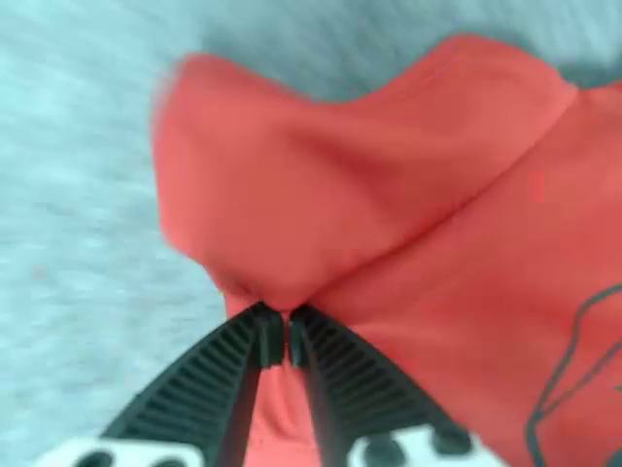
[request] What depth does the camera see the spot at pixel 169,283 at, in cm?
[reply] 17.9 centimetres
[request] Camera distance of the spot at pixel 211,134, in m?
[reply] 0.144 metres
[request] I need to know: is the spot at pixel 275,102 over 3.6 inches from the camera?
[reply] yes
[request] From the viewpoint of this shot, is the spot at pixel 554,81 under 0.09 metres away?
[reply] no
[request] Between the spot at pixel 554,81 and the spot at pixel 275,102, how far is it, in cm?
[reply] 8.6 centimetres
